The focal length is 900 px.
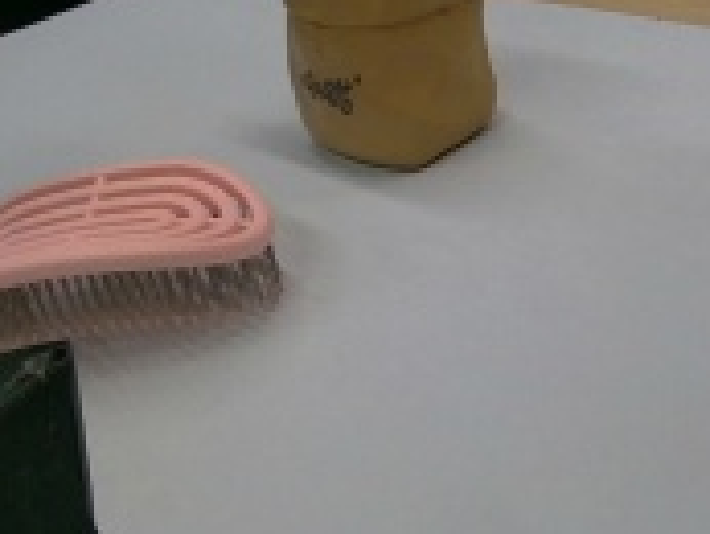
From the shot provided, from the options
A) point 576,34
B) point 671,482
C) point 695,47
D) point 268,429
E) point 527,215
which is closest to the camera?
point 671,482

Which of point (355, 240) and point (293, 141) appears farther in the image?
point (293, 141)

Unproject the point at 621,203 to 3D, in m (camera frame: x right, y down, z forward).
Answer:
(0.091, -0.022, 0.299)

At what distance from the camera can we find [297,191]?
0.356 meters

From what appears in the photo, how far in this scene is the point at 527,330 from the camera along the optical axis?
25.2 cm

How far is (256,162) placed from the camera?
15.21 inches

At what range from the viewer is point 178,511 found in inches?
8.81

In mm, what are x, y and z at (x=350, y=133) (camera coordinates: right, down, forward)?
(-1, -51, 347)

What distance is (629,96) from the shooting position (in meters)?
0.366

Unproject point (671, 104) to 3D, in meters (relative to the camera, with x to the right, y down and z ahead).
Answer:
(0.128, -0.066, 0.354)

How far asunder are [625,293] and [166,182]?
155 millimetres

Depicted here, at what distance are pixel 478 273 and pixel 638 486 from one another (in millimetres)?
102

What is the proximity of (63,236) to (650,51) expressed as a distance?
0.267 m

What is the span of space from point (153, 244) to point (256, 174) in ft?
0.353

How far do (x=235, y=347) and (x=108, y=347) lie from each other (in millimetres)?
45

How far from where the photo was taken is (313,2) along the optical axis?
0.326m

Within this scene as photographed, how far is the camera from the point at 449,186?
13.12 inches

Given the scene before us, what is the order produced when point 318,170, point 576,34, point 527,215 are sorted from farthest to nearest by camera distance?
point 576,34 > point 318,170 > point 527,215

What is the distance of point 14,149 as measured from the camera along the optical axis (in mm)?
455

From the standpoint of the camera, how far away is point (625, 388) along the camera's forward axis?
22.4 centimetres

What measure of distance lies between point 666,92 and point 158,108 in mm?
248

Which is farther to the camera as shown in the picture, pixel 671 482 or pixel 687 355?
pixel 687 355

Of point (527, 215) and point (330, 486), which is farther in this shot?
point (527, 215)
